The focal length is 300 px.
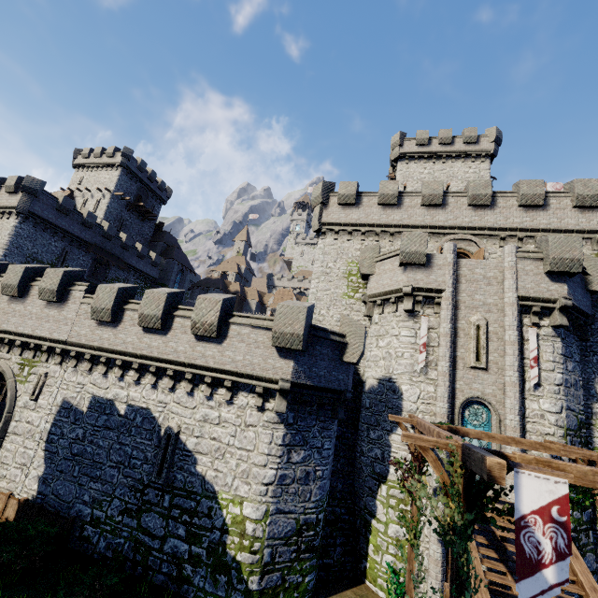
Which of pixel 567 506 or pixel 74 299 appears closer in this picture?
pixel 567 506

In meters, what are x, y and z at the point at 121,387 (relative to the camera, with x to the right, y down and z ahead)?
(-8.74, 4.34, 14.69)

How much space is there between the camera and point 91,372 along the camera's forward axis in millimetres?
15352

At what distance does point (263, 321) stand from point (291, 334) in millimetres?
1714

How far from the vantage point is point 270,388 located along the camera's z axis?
12562mm

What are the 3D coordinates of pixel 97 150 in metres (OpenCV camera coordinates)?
(-32.41, -23.84, 48.12)

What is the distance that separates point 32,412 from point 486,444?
22.6 m

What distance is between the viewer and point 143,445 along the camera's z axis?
13531 millimetres

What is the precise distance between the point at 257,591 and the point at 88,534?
7.80 meters

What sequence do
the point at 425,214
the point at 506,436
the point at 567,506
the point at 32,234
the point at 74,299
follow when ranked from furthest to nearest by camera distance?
the point at 32,234 → the point at 425,214 → the point at 74,299 → the point at 506,436 → the point at 567,506

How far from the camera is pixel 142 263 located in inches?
1780

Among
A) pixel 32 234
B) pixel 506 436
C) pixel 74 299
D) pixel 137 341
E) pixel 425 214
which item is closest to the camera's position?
pixel 506 436

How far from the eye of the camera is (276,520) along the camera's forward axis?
38.8 ft

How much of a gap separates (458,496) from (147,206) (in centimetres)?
5882

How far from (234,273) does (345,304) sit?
5199 centimetres

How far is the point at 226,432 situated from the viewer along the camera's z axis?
12844mm

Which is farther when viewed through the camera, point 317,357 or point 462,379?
point 462,379

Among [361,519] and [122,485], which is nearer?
[122,485]

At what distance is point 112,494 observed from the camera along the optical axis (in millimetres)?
13188

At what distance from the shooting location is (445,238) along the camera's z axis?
20578 mm

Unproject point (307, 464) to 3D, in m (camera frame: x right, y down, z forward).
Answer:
(0.38, 7.14, 12.87)

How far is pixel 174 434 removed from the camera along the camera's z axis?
13.2 m

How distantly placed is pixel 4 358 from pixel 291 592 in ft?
62.6
